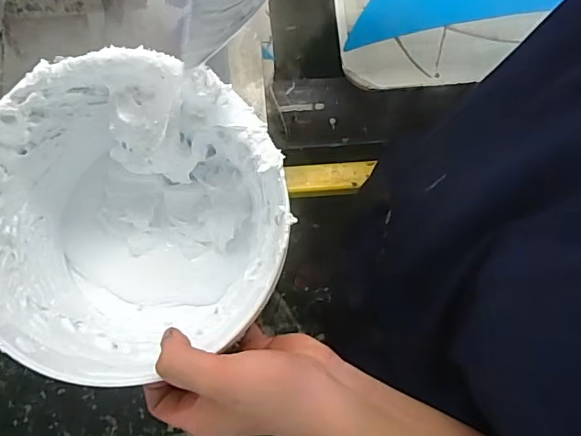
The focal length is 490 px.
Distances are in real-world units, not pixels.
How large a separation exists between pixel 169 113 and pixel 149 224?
0.503 ft

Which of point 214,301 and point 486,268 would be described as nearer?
point 486,268

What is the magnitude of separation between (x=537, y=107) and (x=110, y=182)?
1.195 feet

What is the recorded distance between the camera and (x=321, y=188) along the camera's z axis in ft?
2.40

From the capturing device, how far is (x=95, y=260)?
0.47 m

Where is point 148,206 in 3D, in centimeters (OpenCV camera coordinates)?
(-14.0, -1.1, 46.8)

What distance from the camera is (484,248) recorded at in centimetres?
27.8

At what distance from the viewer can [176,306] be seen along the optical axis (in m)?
0.49

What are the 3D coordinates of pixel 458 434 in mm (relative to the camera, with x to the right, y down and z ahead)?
(98, 127, 307)

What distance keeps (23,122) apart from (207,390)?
0.708 feet

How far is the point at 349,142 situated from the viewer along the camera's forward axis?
2.639 feet

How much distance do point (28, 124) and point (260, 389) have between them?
0.23 metres

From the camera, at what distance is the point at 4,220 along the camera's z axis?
1.119 ft

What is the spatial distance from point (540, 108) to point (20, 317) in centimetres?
34.0

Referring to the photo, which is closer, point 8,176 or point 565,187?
point 565,187

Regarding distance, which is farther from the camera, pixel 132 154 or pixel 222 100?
pixel 132 154

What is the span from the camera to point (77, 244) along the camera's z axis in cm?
46.5

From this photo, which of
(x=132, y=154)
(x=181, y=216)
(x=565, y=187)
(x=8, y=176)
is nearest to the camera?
(x=565, y=187)

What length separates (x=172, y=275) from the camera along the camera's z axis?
18.73 inches

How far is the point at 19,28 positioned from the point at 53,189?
0.19m

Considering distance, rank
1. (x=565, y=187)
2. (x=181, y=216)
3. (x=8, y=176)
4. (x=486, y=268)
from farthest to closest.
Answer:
(x=181, y=216), (x=8, y=176), (x=486, y=268), (x=565, y=187)

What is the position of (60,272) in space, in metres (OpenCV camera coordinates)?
(-0.220, 0.052, 0.451)

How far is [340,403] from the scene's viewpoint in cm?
29.1
